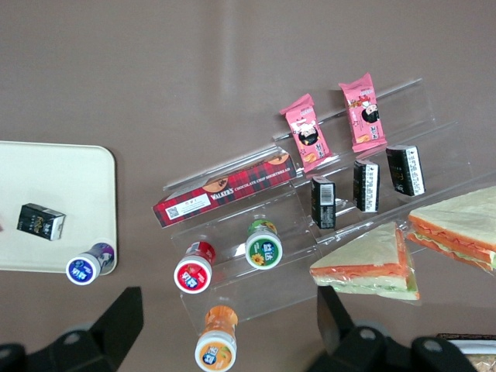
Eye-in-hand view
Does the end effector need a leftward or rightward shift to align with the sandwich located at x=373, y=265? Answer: right
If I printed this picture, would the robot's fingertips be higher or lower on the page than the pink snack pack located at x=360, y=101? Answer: lower
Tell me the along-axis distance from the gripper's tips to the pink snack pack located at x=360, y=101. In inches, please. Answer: 14.4 in
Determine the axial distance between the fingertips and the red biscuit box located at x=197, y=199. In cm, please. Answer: 32.8 cm
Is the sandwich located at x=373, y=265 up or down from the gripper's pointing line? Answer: down
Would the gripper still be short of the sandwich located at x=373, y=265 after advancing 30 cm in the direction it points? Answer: no
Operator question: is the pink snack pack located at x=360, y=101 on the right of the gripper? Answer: yes
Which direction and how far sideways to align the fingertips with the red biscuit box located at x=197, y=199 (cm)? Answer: left 7.9 cm
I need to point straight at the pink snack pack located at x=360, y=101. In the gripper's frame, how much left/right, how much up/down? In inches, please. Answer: right 7.5 in, up 5.9 in
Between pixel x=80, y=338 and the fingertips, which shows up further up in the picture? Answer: the fingertips
